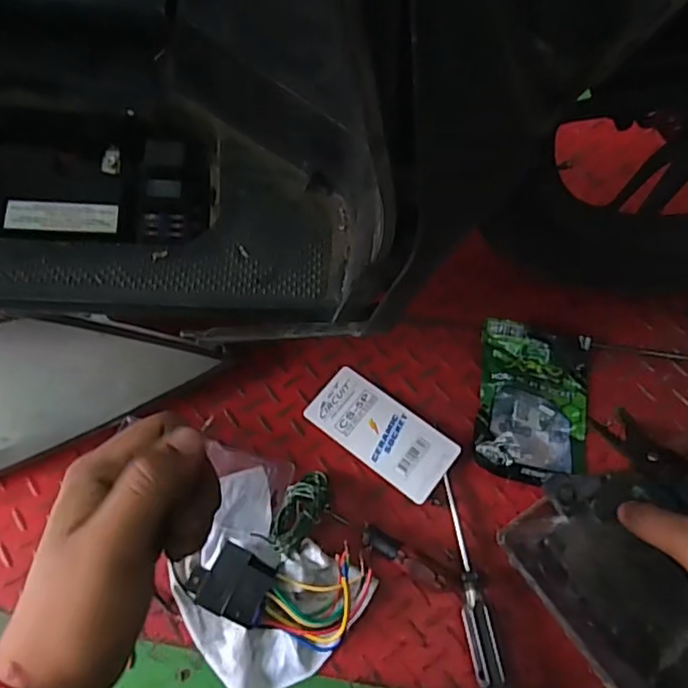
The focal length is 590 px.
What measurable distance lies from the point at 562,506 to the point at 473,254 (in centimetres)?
29.4

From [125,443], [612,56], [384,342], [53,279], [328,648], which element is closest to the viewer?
[612,56]

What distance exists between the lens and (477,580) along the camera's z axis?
51.3 centimetres

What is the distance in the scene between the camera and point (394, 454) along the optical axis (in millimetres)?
573

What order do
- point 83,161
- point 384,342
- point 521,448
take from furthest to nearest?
point 384,342, point 521,448, point 83,161

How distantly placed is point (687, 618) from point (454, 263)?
15.04 inches

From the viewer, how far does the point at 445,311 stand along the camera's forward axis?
0.65m

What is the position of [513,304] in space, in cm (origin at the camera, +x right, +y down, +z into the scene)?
(18.6, -4.3, 64.7)

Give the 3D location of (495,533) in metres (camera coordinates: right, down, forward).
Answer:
(0.139, 0.174, 0.540)

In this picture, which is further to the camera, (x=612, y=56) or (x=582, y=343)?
(x=582, y=343)

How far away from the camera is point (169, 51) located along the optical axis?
0.40m

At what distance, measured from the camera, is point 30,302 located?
33.6cm

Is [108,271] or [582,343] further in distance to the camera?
[582,343]

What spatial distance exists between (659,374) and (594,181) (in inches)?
9.87

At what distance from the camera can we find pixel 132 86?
40.5 cm

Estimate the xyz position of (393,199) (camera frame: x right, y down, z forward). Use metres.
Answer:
(0.022, -0.063, 0.259)

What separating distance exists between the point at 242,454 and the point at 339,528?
11.8cm

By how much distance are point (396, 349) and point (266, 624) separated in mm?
295

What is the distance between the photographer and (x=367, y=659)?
50.8 cm

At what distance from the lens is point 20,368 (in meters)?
0.55

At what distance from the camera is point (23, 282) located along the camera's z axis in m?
0.33

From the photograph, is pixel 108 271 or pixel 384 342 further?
pixel 384 342

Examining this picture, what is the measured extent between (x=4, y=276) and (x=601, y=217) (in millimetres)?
508
